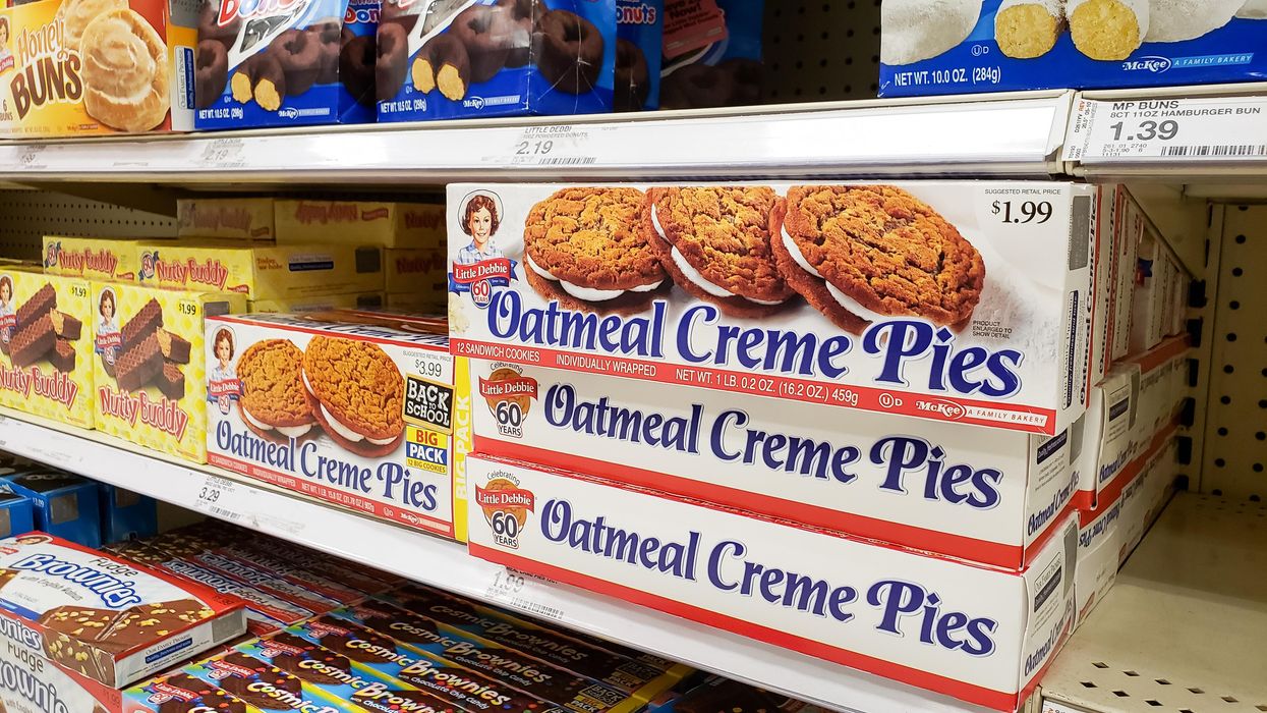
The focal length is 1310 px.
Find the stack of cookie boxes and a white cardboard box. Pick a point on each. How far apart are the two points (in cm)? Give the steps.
Stack of cookie boxes: pixel (793, 412), depth ≈ 63.7 cm
White cardboard box: pixel (798, 339), depth ≈ 60.8 cm
Gap across the image ≈ 3.5 cm
Depth gap = 63.7 - 60.8 = 2.9 cm
Straight-line distance = √(gap across the image² + depth gap²) = √(3.5² + 2.9²) = 4.5 cm
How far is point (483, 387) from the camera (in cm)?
75.2
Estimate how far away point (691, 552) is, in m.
0.670
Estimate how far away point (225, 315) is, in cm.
93.5
